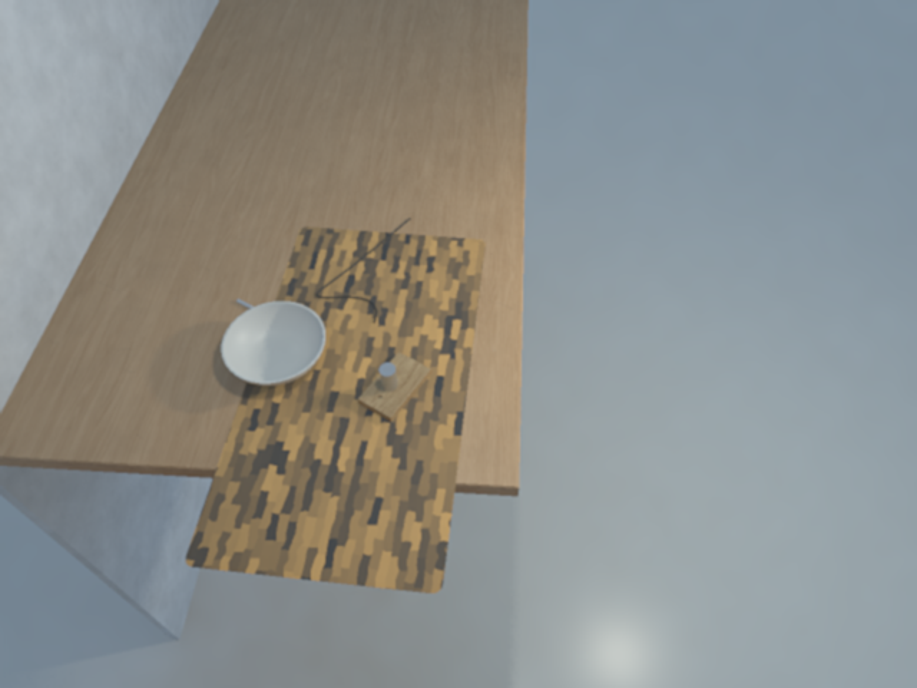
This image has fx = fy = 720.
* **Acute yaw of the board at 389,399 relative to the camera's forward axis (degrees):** 34°
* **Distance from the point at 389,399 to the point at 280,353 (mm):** 198 millimeters
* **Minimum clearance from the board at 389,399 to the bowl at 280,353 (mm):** 84 millimeters
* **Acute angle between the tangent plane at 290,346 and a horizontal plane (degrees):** 1°
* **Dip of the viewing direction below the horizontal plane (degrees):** 53°
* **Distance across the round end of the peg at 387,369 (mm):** 24 millimeters
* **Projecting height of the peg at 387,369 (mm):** 41 millimeters
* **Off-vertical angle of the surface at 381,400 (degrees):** 89°
